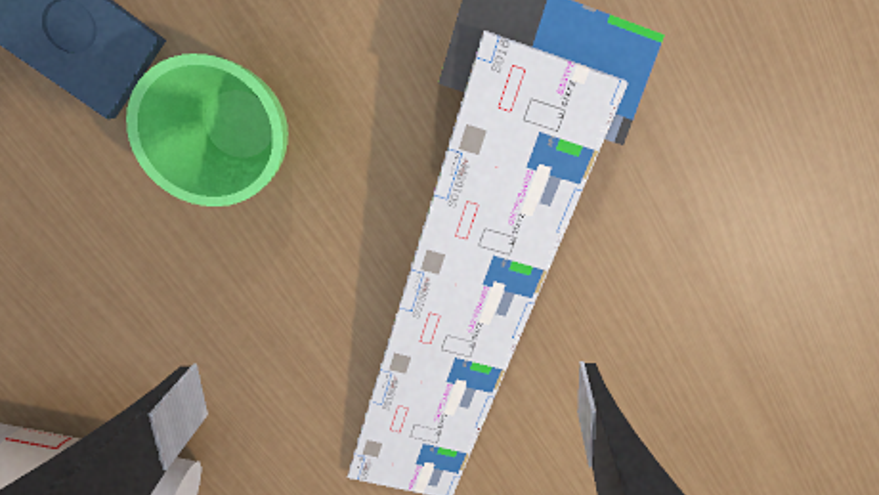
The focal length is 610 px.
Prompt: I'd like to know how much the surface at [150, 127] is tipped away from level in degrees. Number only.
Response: 84

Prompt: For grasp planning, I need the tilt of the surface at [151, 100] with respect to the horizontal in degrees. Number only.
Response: 83

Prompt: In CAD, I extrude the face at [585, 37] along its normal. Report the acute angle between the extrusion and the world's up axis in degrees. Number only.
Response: 0

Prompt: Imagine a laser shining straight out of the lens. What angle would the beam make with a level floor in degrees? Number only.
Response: 74

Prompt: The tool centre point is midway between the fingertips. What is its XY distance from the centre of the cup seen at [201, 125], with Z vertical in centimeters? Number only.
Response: 9.4

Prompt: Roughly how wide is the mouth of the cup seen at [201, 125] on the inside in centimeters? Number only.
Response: 5.2

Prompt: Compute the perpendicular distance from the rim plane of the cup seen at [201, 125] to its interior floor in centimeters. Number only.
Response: 4.4

